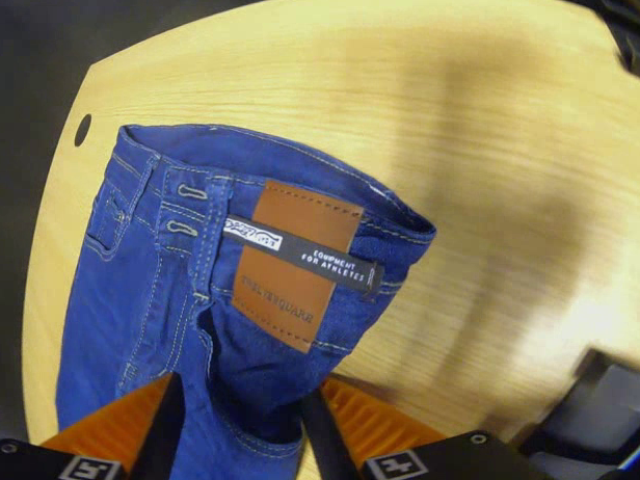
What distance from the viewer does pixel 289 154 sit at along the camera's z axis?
0.170 m

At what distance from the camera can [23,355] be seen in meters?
0.410

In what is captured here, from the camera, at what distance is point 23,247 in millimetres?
400

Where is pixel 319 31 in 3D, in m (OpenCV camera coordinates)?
(0.011, -0.162, 0.188)

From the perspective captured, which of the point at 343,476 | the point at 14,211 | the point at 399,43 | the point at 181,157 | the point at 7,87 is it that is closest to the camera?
the point at 343,476

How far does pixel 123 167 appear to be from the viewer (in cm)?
25.5

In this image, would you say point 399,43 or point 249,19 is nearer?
point 399,43

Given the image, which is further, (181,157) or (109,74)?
(109,74)

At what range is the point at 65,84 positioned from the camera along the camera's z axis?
369 mm

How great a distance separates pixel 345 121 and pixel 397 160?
4.1cm

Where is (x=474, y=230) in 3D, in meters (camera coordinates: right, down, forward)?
(0.067, -0.005, 0.132)

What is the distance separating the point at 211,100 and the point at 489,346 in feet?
0.853

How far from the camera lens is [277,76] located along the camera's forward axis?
20.2cm

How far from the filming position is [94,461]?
0.164ft

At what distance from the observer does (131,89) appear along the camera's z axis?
0.307 metres

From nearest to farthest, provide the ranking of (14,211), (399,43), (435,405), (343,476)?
(343,476), (435,405), (399,43), (14,211)

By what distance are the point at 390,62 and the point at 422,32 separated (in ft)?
0.110

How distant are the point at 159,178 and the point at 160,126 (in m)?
0.067

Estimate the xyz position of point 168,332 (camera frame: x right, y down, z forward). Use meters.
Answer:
(-0.090, 0.066, 0.181)

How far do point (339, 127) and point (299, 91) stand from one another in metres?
0.045

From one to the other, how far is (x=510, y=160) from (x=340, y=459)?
0.468 ft

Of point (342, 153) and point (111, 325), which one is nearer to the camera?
point (342, 153)

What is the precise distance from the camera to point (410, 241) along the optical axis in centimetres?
12.1
